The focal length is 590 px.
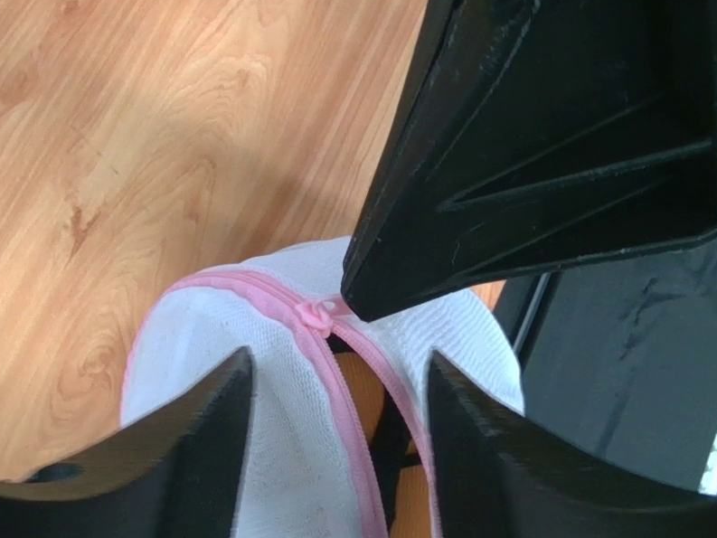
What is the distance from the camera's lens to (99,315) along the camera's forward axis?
0.27 m

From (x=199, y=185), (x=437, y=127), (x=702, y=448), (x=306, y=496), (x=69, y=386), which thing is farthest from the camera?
(x=702, y=448)

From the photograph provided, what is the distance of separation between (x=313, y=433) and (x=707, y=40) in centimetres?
10.4

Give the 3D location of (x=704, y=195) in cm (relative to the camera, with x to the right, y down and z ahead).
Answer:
(6.5, -1.4, 11.3)

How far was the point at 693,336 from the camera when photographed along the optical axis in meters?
0.33

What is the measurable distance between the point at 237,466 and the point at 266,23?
0.864 ft

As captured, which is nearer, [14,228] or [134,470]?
[134,470]

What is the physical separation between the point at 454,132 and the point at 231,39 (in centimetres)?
23.7

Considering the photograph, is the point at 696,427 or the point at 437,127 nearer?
the point at 437,127

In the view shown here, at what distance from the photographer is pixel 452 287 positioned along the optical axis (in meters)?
0.14

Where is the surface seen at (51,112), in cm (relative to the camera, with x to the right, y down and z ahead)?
(-14.9, -7.6, 28.0)

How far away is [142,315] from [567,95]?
22.7 centimetres

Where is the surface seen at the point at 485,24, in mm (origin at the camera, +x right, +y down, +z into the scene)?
(19, -37, 91)

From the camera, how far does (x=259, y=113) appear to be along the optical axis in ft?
0.99

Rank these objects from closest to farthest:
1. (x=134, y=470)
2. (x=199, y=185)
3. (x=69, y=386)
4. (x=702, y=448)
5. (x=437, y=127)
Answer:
1. (x=134, y=470)
2. (x=437, y=127)
3. (x=69, y=386)
4. (x=199, y=185)
5. (x=702, y=448)

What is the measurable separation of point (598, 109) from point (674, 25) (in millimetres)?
19

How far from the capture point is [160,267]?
0.920 ft

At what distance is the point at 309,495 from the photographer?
0.420ft

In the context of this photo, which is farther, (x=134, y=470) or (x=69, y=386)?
(x=69, y=386)

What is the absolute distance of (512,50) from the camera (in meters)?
0.09

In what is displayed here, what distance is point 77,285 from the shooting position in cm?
27.1

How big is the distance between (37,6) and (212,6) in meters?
0.09

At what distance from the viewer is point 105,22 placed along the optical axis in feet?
0.96
